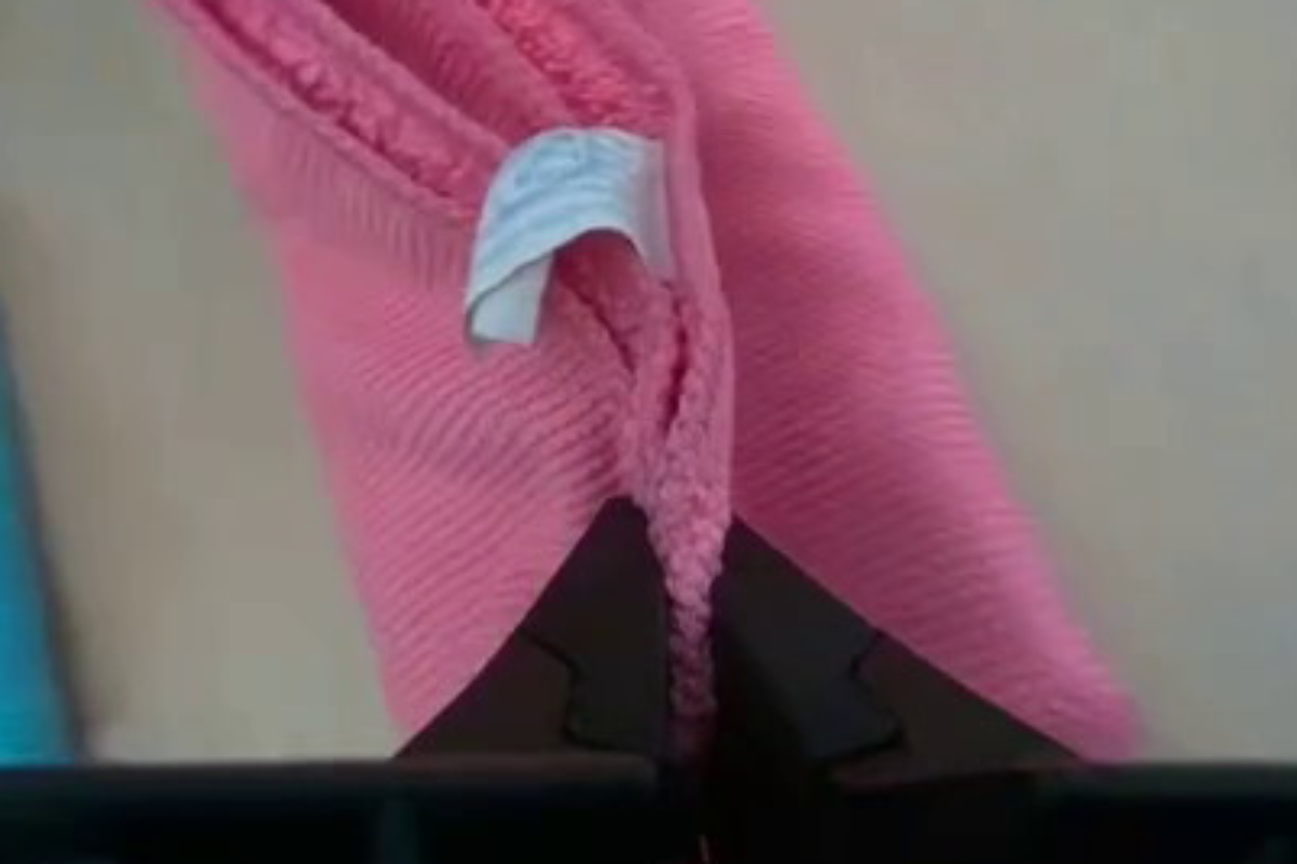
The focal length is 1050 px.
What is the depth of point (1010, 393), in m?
0.136
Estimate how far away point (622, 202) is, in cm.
10.3
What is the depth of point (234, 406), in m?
0.180
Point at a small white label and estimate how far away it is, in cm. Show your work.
Position in the image: (551, 224)
Edges: (474, 240), (667, 227)
Apparent size = sqrt((667 - 474)^2 + (240 - 227)^2) = 193 px
Physical size: about 2.0 cm
Depth = focal length * physical size / apparent size = 1050 * 2.0 / 193 = 10.9 cm
